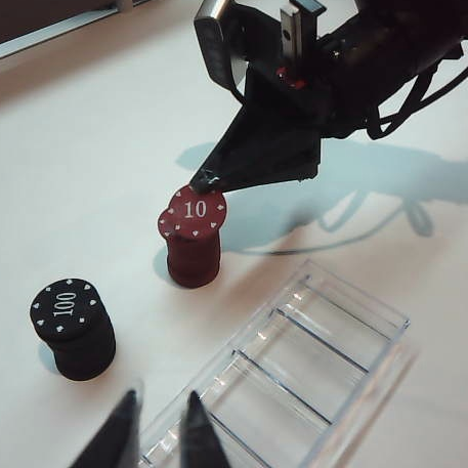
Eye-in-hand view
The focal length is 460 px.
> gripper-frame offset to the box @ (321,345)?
Right by 82 mm, down by 137 mm, forward by 163 mm.
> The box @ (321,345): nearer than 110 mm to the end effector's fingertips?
No.
